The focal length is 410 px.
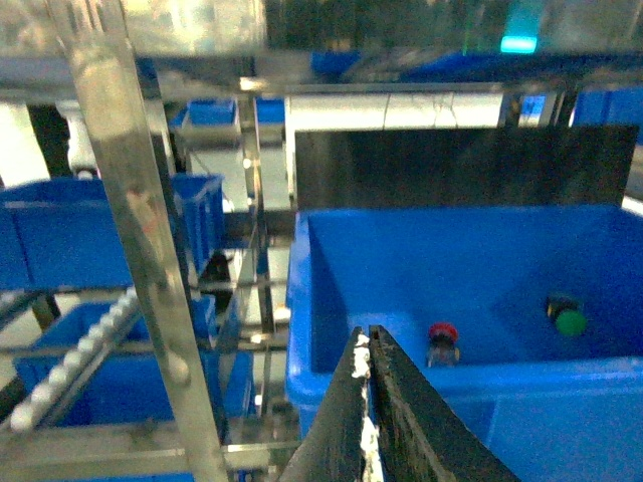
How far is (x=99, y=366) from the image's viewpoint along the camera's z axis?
579 mm

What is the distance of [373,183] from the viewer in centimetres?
55.1

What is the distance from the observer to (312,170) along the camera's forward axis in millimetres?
538

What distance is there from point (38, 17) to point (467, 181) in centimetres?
49.2

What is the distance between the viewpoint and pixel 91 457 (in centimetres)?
38.8

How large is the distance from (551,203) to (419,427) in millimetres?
610

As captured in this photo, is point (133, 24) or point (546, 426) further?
point (546, 426)

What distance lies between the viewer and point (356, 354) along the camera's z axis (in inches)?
3.36

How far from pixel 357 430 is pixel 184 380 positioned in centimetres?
31.1

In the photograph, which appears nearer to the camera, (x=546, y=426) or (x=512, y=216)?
(x=546, y=426)

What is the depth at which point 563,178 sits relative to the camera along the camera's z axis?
0.57 meters

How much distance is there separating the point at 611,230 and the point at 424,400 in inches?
24.68

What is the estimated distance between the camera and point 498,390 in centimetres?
24.3

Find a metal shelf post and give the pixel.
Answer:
(141, 230)

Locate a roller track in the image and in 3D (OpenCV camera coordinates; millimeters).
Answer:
[69,367], at (-330, 144, 516)

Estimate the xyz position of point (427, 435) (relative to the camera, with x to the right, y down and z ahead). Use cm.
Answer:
(1.6, 3.0, 6.6)

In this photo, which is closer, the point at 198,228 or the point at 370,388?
the point at 370,388

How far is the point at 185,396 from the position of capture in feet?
1.16

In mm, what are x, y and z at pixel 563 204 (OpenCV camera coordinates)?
(338, -72, 587)
